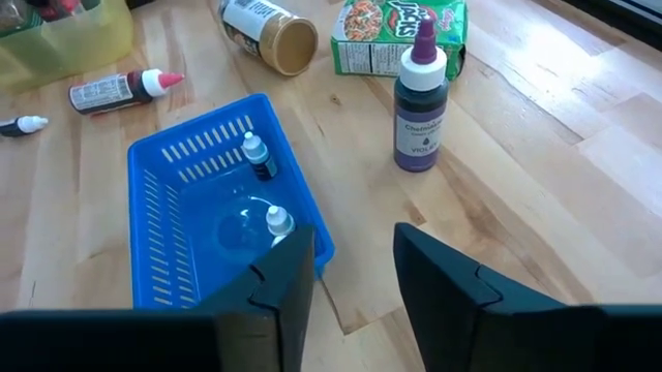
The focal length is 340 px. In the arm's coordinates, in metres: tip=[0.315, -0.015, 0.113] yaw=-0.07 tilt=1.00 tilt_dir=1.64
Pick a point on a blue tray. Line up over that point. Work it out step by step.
Blue tray: at (177, 238)
Going straight down, the gripper lands at: (388, 327)
Error right in the picture: about -0.149 m
Error up in the picture: about 0.064 m
Picture right, in the arm's axes = (cos(yaw), sin(yaw)) = (cos(-0.07), sin(-0.07)) = (0.998, -0.070)
Picture up, in the arm's axes = (-sin(yaw), cos(yaw)) = (0.070, 0.998)
Move = error right * picture right + error up * picture up = -0.149 * (0.998, -0.070) + 0.064 * (0.070, 0.998) = (-0.144, 0.074) m
Target = tip + move = (0.315, -0.015) + (-0.144, 0.074) = (0.171, 0.059) m
Length of the move = sqrt((-0.144)^2 + 0.074^2) = 0.162 m
Lined up to begin with (within 0.02 m)? 0.162 >= 0.02, so no
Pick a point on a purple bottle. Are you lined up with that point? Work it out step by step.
Purple bottle: at (420, 103)
Going straight down, the gripper lands at: (388, 327)
Error right in the picture: about 0.036 m
Error up in the picture: about 0.115 m
Picture right, in the arm's axes = (cos(yaw), sin(yaw)) = (cos(-0.07), sin(-0.07)) = (0.998, -0.070)
Picture up, in the arm's axes = (-sin(yaw), cos(yaw)) = (0.070, 0.998)
Move = error right * picture right + error up * picture up = 0.036 * (0.998, -0.070) + 0.115 * (0.070, 0.998) = (0.044, 0.112) m
Target = tip + move = (0.315, -0.015) + (0.044, 0.112) = (0.359, 0.097) m
Length of the move = sqrt(0.044^2 + 0.112^2) = 0.120 m
Lined up (within 0.02 m)? 0.120 >= 0.02, so no
